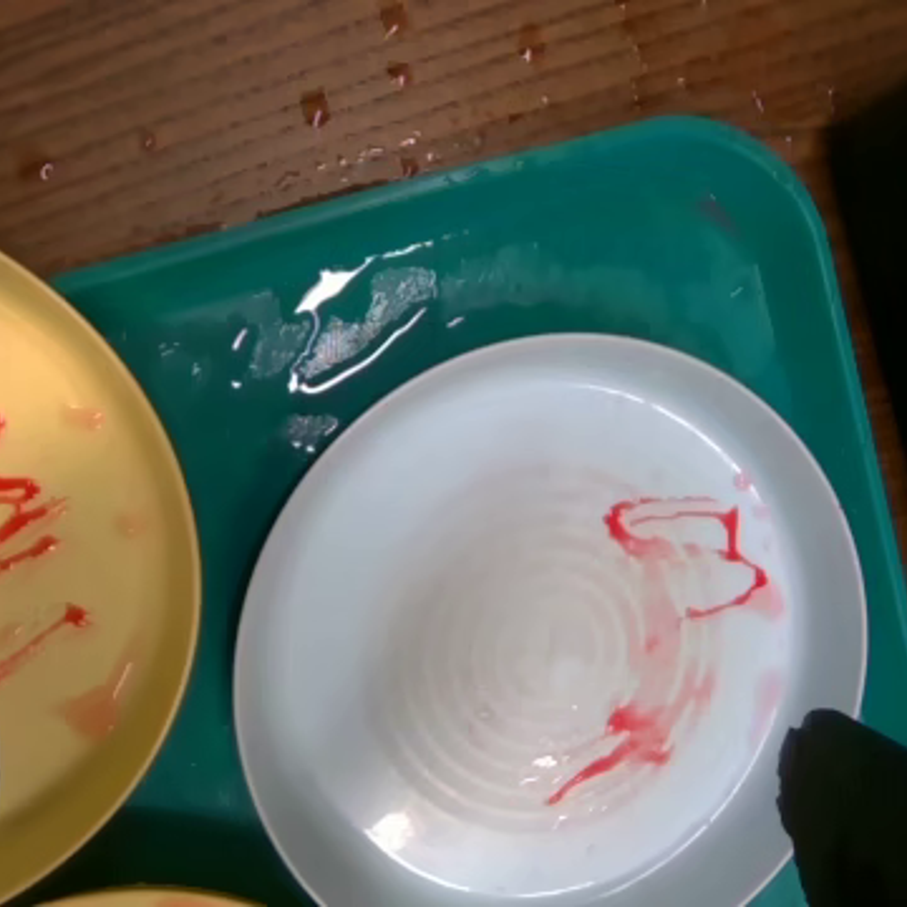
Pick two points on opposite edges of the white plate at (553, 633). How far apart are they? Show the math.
True size ≈ 18.3 cm
Opposite edges: (243, 621), (865, 621)
Size in the image = 865 − 243 = 622 px
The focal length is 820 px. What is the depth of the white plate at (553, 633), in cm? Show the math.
Depth = focal length × true size ÷ size in the image = 820 × 18.3 ÷ 622 = 24.1 cm
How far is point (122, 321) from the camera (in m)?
0.217
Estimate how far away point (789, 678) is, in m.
0.258
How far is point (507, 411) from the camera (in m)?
0.234
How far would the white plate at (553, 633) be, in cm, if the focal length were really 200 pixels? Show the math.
Depth = focal length × true size ÷ size in the image = 200 × 18.3 ÷ 622 = 5.9 cm
